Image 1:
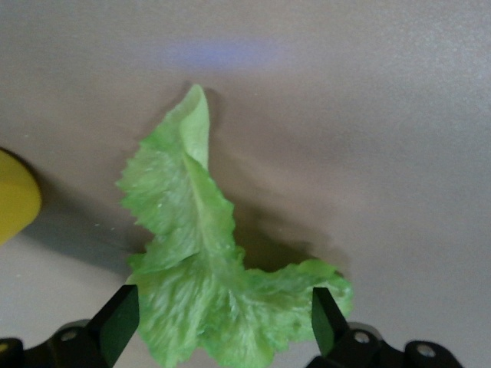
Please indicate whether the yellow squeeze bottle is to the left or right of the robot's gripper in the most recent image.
Left.
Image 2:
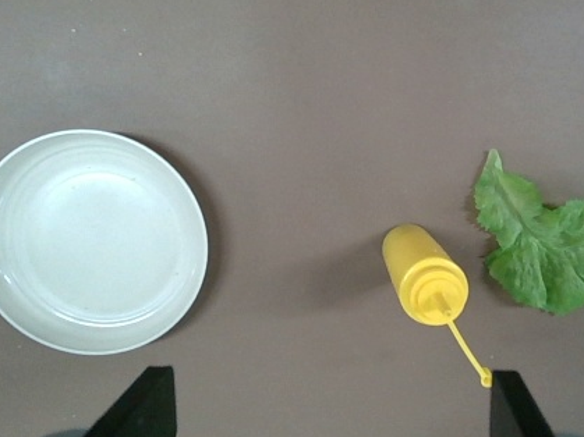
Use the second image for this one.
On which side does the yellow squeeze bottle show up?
Right.
